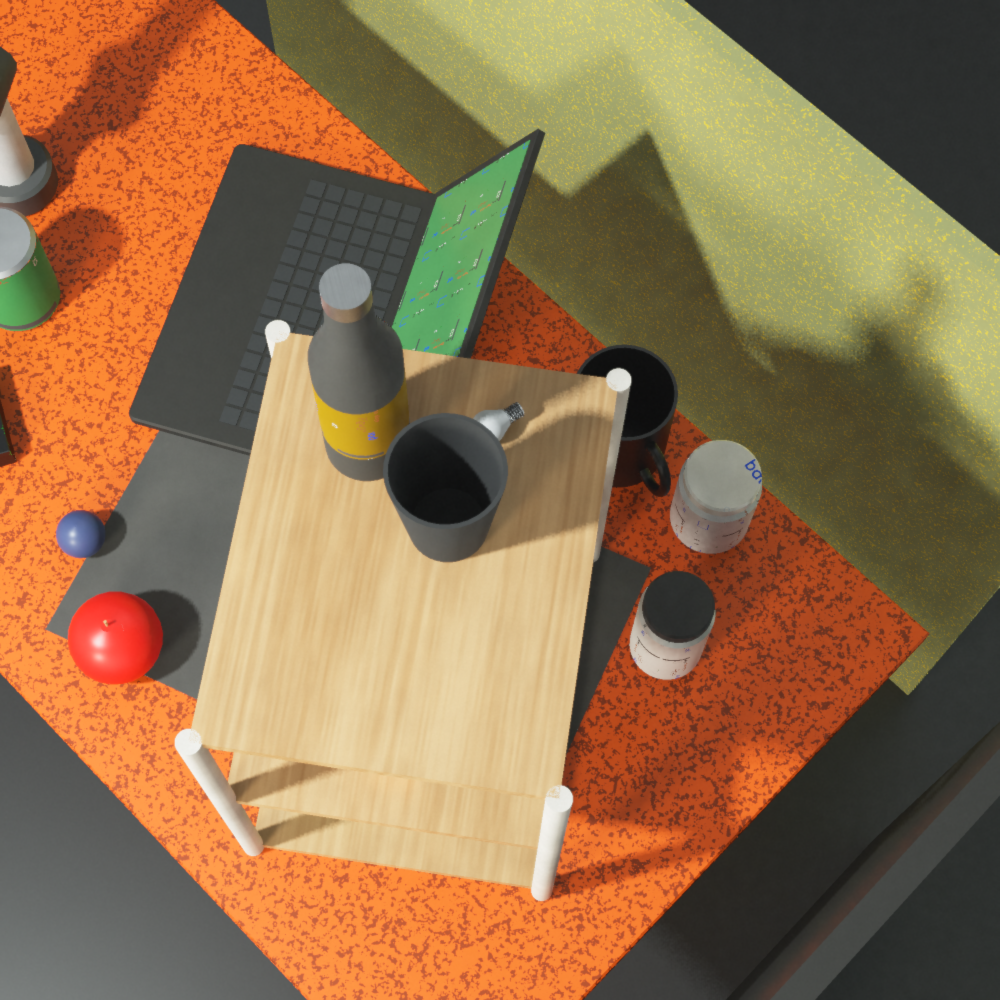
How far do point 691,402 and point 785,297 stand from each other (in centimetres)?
37.1

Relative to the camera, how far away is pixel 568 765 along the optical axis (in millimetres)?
1577

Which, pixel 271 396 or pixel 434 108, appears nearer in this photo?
pixel 271 396

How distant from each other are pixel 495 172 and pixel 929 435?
0.49 metres

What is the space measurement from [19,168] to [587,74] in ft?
1.78

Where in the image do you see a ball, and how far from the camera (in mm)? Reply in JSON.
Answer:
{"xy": [80, 534], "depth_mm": 1603}

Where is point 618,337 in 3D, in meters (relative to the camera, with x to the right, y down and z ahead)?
(0.140, -0.192, 2.171)

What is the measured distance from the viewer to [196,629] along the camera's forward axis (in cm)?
161.6

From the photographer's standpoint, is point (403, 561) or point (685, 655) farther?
point (685, 655)

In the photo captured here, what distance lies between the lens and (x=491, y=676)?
1220 millimetres

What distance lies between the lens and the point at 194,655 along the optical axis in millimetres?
1608

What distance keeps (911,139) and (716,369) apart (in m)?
0.73

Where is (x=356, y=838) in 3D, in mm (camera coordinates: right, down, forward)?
(-120, 283, 1541)

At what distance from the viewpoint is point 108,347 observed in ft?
5.63

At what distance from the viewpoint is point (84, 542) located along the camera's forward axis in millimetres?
1605

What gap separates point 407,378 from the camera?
129.7 cm

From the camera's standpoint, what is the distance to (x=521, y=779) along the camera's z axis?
1196 millimetres

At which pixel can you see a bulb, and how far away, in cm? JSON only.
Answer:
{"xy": [500, 418], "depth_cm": 126.4}

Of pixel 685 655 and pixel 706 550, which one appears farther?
pixel 706 550
